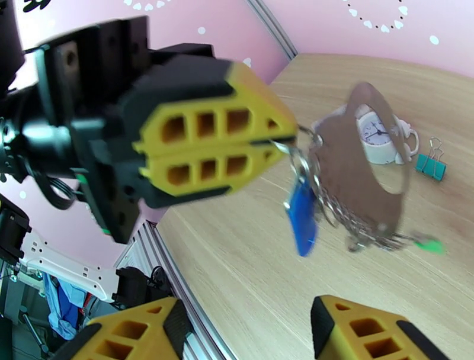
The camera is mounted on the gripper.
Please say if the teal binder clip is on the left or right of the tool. right
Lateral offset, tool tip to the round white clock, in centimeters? right by 21.2 centimetres
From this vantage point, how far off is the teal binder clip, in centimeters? 29.5 centimetres
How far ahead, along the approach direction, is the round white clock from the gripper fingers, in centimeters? 27.6 centimetres
